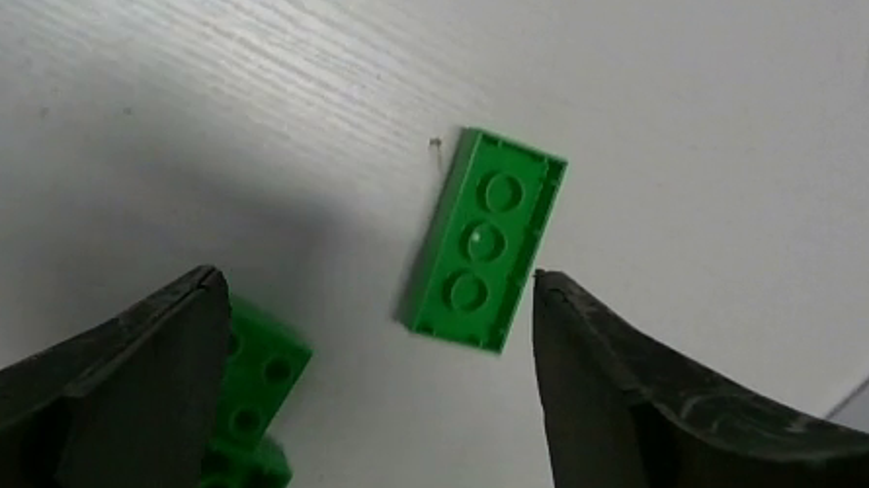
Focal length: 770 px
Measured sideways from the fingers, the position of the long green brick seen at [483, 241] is 29mm to the right.
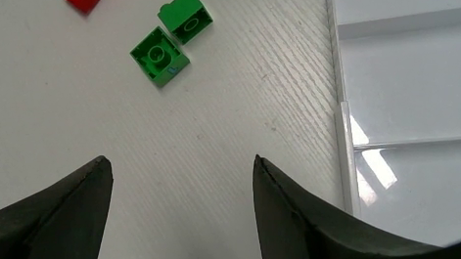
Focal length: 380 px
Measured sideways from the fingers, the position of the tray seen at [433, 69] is 166mm to the right.
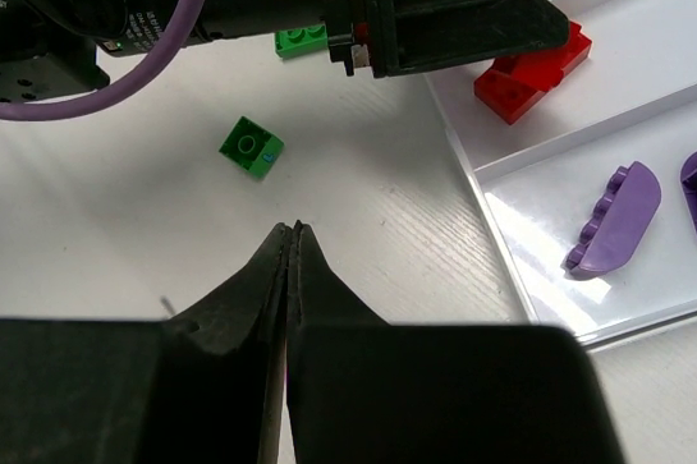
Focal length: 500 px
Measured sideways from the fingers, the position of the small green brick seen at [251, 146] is 41mm to the left.
